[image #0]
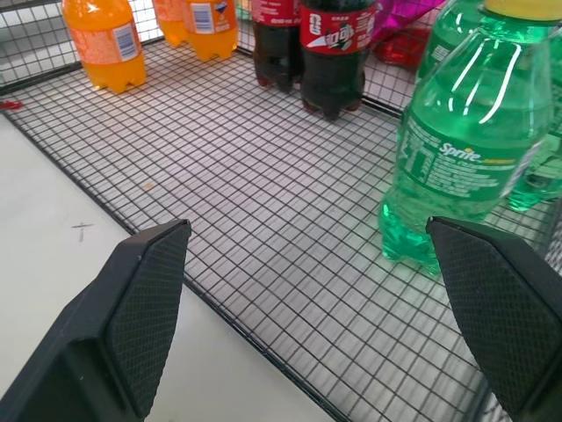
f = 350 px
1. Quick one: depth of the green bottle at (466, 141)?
Roughly 153 millimeters
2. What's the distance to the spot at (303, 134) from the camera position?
Roughly 320 millimeters
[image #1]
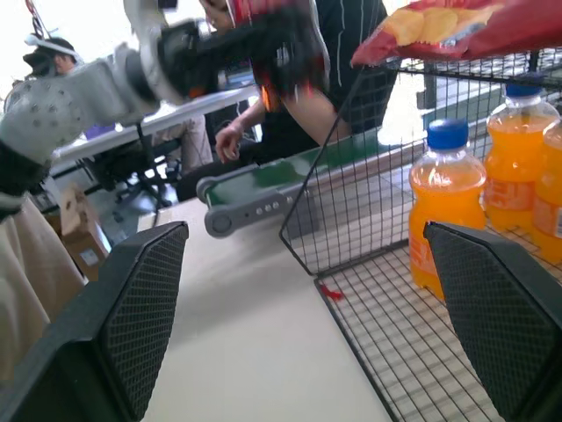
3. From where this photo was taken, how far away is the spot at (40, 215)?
Roughly 799 millimeters
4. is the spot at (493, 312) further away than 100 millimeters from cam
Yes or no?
No
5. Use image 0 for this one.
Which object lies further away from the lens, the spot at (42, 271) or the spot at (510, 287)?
The spot at (42, 271)
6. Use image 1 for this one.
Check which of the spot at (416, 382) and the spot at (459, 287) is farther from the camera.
The spot at (416, 382)
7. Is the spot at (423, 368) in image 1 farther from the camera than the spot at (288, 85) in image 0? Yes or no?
No
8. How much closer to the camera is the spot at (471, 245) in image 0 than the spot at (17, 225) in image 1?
631 millimeters
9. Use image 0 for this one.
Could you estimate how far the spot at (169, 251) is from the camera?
Roughly 86 millimeters
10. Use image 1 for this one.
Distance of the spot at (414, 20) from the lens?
Roughly 238 millimeters
